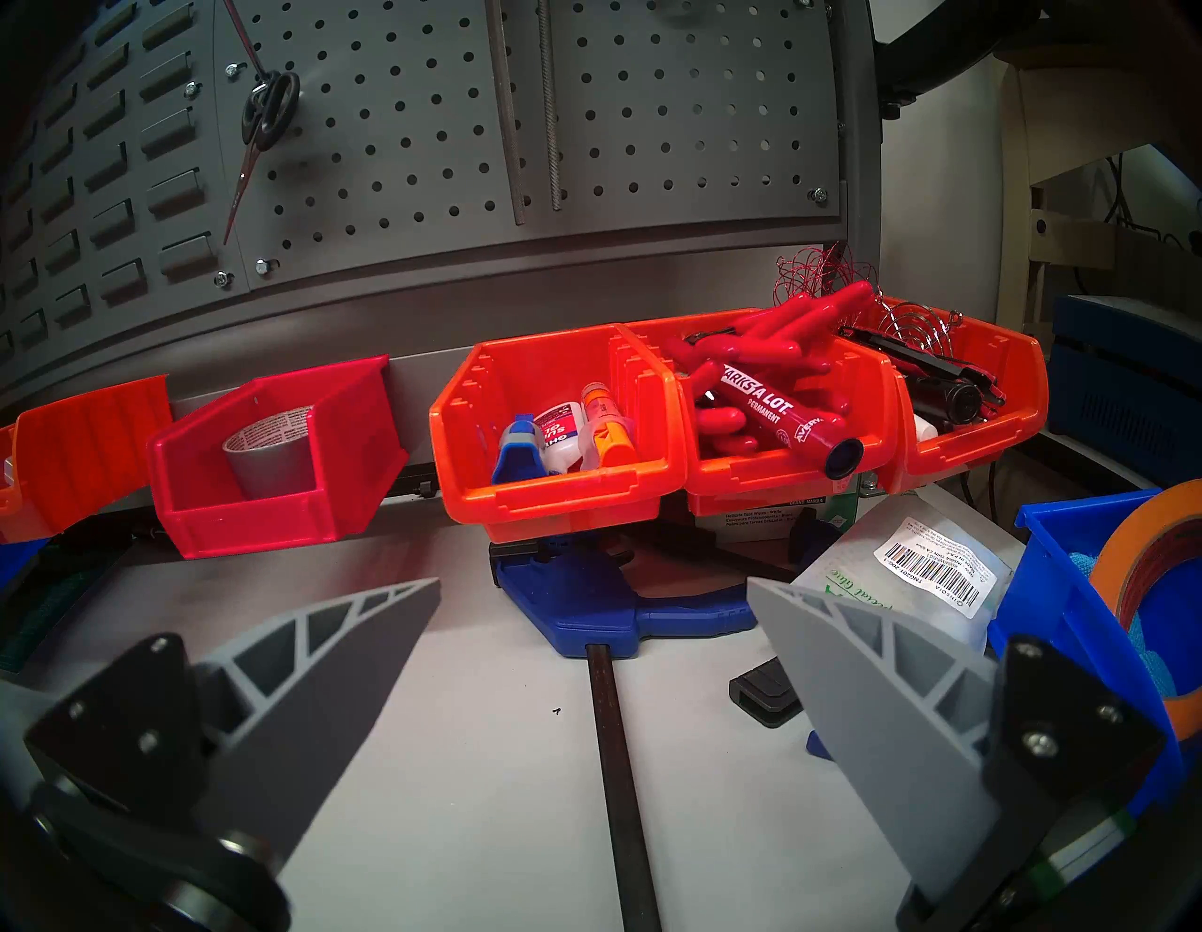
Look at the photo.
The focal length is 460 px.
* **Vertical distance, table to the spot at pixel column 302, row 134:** 0.324 m
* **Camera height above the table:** 0.207 m
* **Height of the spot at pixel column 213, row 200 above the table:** 0.297 m
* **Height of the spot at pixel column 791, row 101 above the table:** 0.309 m
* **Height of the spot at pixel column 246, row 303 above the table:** 0.216 m
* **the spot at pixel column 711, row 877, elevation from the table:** 0.000 m
